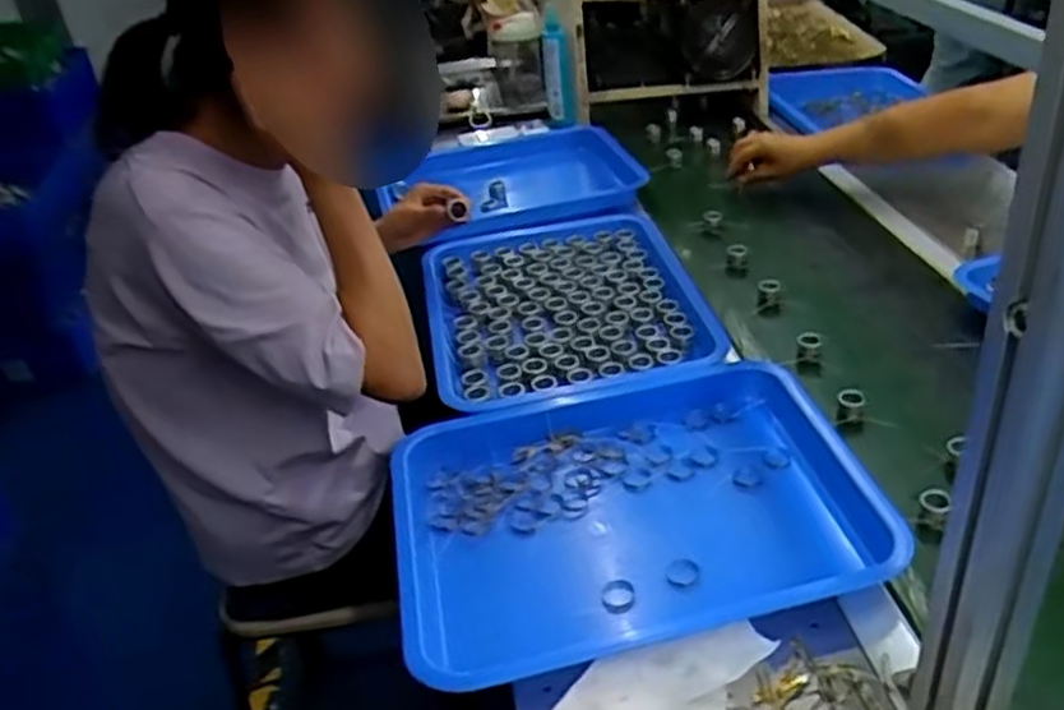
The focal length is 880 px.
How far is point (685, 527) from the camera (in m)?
0.709
